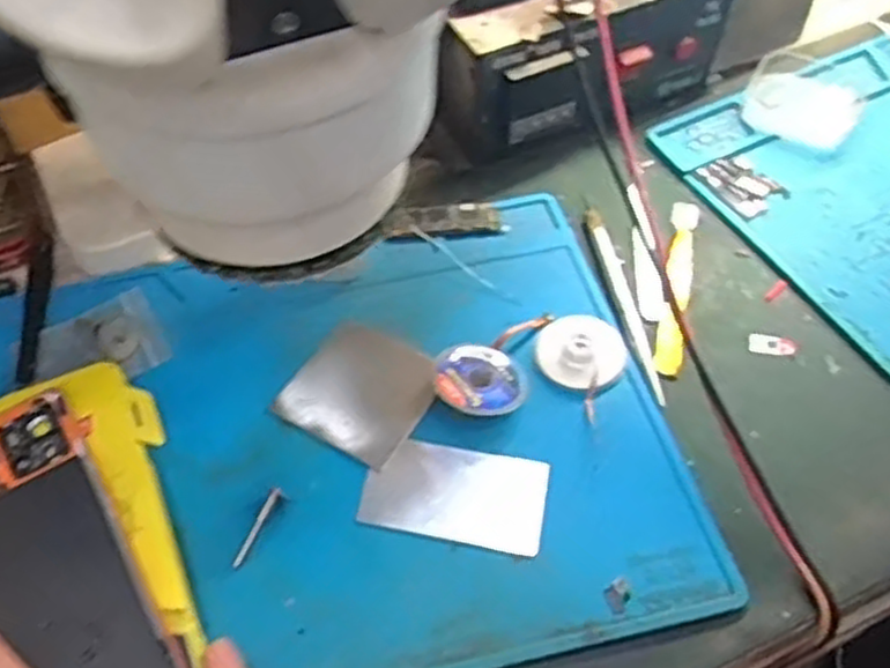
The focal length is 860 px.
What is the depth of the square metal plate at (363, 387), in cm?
42.7
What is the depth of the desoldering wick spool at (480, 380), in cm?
41.9
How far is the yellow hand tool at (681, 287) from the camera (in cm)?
45.9
